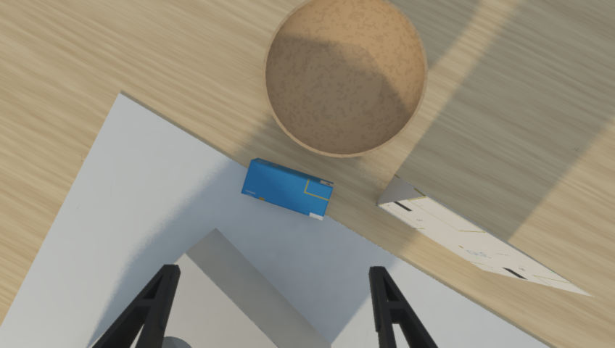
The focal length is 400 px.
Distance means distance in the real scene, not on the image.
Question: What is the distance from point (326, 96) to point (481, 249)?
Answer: 122 mm

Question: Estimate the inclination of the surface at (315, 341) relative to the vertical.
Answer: 0°

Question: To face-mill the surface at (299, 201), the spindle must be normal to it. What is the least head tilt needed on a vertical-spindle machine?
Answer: 0°

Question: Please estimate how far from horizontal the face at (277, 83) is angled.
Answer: 59°

